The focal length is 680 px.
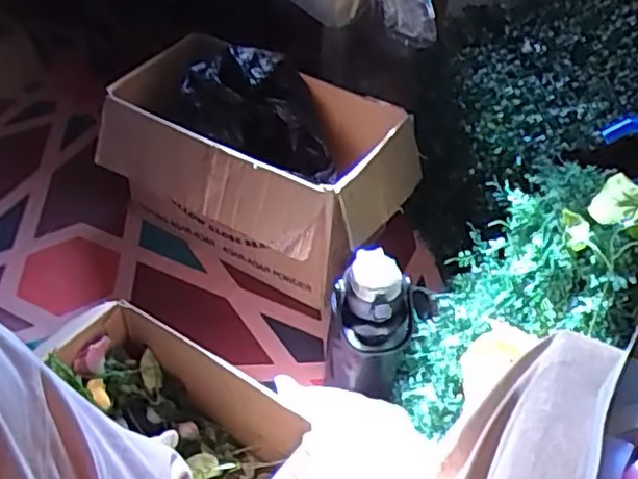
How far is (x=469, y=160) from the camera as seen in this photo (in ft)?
3.900

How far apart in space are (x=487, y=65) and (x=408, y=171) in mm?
238

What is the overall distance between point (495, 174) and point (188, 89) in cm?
55.9

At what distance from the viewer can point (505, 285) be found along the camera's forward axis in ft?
2.971

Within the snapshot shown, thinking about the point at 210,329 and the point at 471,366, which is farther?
the point at 210,329

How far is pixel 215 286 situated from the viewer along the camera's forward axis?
1278 millimetres

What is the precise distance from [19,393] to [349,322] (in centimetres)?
67.9

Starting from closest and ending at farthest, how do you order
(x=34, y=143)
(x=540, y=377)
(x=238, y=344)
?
(x=540, y=377) < (x=238, y=344) < (x=34, y=143)

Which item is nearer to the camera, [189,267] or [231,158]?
[231,158]

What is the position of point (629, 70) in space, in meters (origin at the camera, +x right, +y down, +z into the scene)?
(0.491, -0.268, 1.082)

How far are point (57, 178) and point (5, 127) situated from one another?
22.5 centimetres

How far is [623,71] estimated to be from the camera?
3.552 feet

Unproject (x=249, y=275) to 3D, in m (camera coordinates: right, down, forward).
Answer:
(-0.131, 0.067, 1.282)

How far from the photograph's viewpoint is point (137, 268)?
1.305 m

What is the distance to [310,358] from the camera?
45.29 inches

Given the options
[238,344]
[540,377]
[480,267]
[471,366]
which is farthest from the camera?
[238,344]

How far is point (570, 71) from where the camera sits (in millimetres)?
1126

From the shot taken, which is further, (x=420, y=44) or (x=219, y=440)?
(x=420, y=44)

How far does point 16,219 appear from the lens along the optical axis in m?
1.391

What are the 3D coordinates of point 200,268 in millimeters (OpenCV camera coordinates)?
(-230, 55, 1325)

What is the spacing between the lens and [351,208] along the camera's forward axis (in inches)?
43.64

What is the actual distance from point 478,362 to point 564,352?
0.386 metres

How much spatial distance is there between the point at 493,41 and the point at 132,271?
79.3 cm
